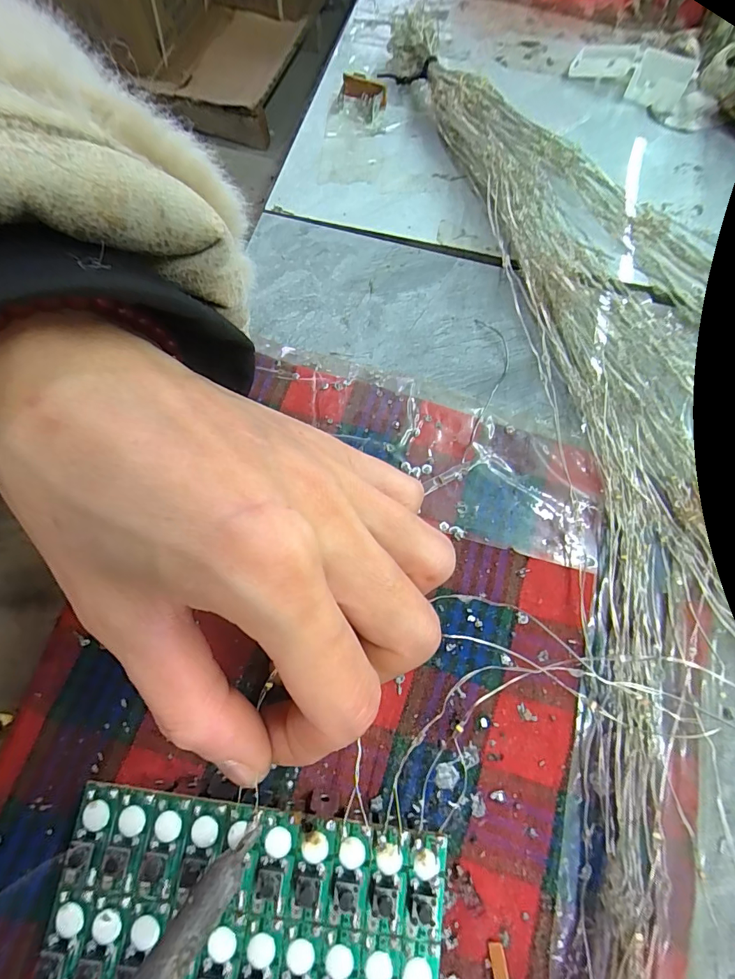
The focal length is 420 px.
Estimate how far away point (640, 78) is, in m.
0.196
